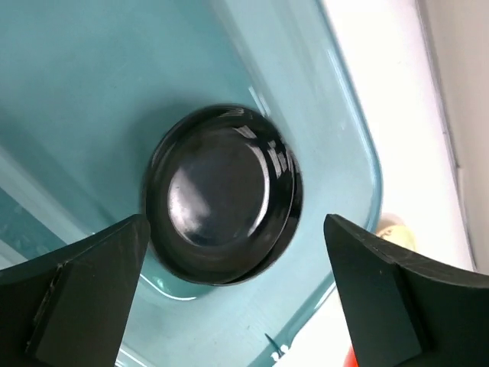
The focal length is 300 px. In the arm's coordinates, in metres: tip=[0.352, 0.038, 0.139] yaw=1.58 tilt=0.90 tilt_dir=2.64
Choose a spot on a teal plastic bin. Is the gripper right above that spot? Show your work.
Teal plastic bin: at (101, 74)
Where the gripper would land: (164, 190)
Error right in the image ~ -0.042 m
Error up in the image ~ 0.089 m
Image right, in the arm's axes = (cos(yaw), sin(yaw)) = (cos(1.58), sin(1.58)) = (-0.009, 1.000)
Image up, in the arm's axes = (-sin(yaw), cos(yaw)) = (-1.000, -0.009)
Move = error right * image right + error up * image up = -0.042 * (-0.009, 1.000) + 0.089 * (-1.000, -0.009) = (-0.089, -0.043) m
Target = tip + move = (0.352, 0.038) + (-0.089, -0.043) = (0.263, -0.005) m
Distance to move = sqrt((-0.089)**2 + (-0.043)**2) = 0.099 m
Lined up (within 0.02 m)? 0.099 >= 0.02, so no
